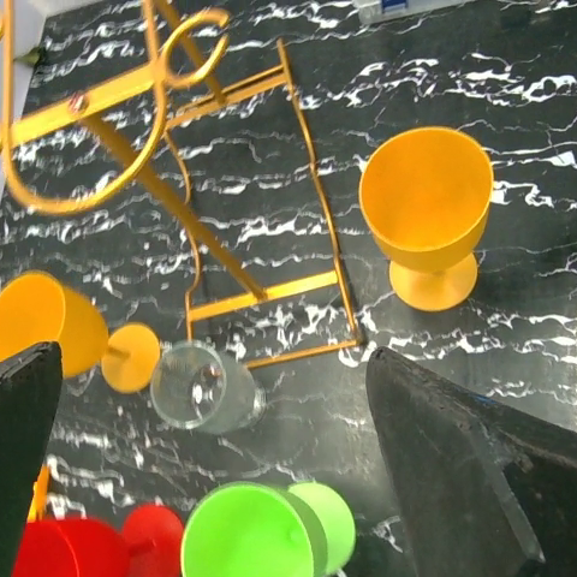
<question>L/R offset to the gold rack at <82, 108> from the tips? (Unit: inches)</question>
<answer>2.3 inches to the left.</answer>
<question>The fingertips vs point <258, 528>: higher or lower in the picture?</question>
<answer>Higher.</answer>
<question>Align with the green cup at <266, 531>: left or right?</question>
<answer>Right.</answer>
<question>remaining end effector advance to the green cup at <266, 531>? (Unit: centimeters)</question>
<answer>~2.0 centimeters.</answer>
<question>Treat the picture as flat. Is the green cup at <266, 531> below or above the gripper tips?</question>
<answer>Below.</answer>
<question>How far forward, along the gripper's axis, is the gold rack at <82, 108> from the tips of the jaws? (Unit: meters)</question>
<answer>~0.123 meters.</answer>
